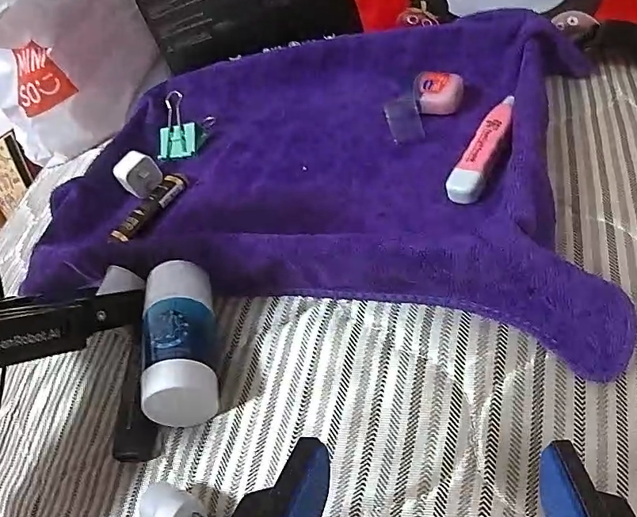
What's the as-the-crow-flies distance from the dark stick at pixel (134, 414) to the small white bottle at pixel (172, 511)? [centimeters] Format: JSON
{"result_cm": 6.6}
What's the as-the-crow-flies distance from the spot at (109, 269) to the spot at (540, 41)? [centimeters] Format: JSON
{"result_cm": 29.4}
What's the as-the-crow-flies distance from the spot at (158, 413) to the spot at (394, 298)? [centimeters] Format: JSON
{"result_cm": 11.8}
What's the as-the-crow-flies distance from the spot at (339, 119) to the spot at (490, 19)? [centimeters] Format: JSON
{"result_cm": 12.5}
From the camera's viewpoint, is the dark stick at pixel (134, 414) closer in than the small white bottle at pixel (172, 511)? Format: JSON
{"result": false}
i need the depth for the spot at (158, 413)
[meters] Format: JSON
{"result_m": 0.204}
